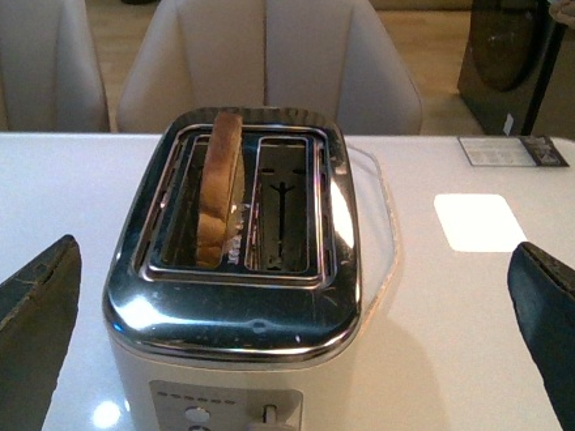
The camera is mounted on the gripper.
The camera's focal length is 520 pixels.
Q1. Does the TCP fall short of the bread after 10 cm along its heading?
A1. Yes.

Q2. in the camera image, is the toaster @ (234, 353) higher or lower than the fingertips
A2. Lower.

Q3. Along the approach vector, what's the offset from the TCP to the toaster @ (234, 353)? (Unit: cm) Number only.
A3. 10.0

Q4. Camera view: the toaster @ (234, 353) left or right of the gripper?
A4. left

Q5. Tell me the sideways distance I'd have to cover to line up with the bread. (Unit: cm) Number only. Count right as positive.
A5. -2.7

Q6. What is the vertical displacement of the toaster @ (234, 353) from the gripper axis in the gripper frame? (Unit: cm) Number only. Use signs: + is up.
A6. -15.8

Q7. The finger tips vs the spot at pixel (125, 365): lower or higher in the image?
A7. Higher.

